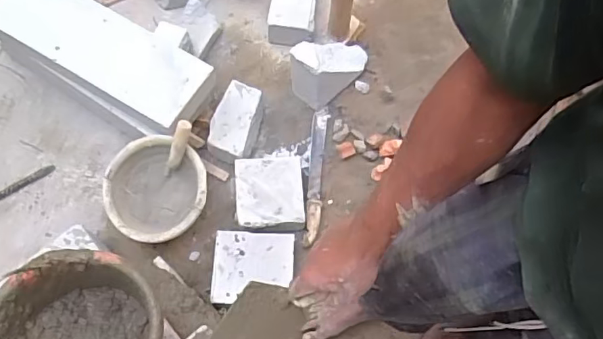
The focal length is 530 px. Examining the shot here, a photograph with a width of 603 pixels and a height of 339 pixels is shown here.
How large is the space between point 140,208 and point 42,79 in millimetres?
592

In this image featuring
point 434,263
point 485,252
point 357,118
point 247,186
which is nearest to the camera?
point 485,252

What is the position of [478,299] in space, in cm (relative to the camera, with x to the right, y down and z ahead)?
(21.0, 15.7, 64.2)

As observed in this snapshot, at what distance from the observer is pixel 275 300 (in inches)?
28.94

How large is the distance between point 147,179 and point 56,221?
1.044ft

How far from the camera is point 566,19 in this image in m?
0.331

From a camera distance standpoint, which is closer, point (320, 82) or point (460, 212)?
point (460, 212)

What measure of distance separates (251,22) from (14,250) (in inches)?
39.21

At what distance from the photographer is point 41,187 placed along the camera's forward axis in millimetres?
1516

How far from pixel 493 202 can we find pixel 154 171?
97.6 cm

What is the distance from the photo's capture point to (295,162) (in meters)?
1.460

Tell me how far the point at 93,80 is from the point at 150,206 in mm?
362

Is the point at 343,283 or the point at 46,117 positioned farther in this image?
the point at 46,117

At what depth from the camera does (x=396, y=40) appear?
1723 millimetres

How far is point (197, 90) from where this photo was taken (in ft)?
4.542

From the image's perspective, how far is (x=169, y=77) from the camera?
1410mm

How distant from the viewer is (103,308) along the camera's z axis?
40.49 inches

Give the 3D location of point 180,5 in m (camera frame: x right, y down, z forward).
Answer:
(-0.409, -0.547, 1.782)

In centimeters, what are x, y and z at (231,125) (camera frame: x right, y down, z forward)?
(-19.9, -12.0, 148.3)

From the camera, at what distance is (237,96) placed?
59.13 inches

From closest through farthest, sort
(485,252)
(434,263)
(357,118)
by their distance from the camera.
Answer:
(485,252) < (434,263) < (357,118)

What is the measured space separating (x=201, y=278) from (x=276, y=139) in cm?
46.2

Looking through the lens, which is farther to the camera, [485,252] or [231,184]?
[231,184]
